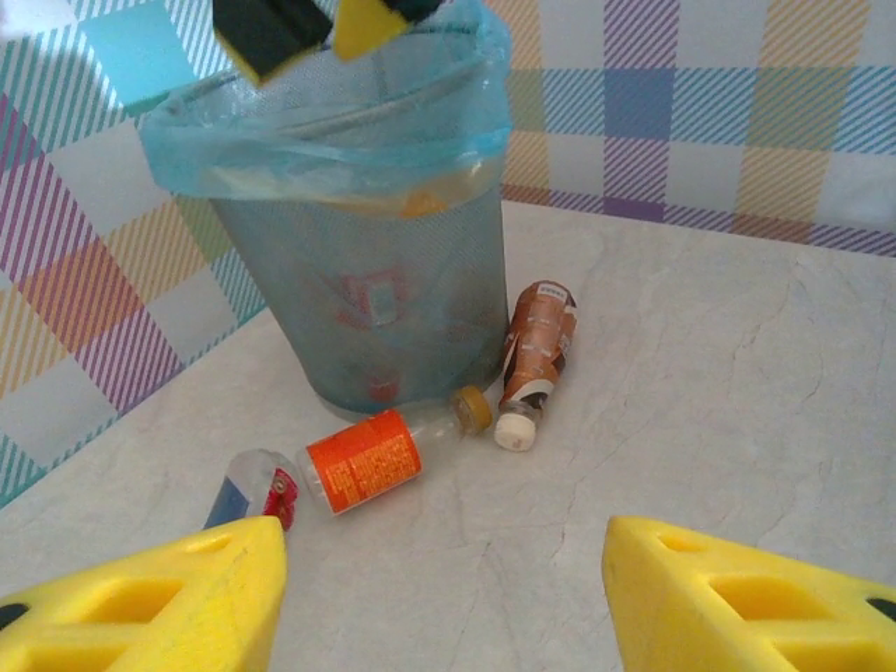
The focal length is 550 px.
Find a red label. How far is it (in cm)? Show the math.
Location: (371, 455)
Edges: (321, 481), (411, 439)
Size in pixels = √((411 − 321)² + (481 − 439)²) = 99 px
Physical size ≈ 7.3 cm
Distance from the camera = focal length × physical size ÷ size in pixels = 550 × 7.3 ÷ 99 = 40.6 cm
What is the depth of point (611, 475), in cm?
42.6
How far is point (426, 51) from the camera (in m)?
0.501
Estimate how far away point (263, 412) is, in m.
0.554
